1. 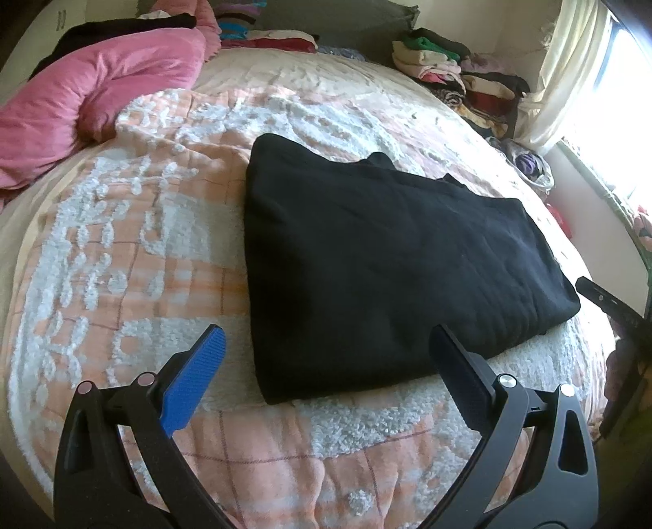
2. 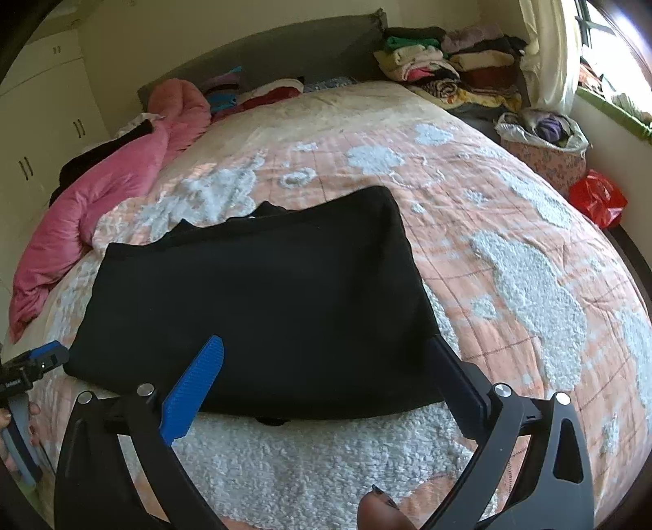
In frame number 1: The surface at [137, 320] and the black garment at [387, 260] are 18.6 cm apart.
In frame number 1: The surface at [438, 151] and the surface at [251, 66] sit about 70.5 cm from each other.
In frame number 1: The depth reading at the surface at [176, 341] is 13.3 cm.
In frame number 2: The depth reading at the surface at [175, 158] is 85.7 cm.
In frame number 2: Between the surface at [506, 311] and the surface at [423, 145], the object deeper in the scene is the surface at [423, 145].
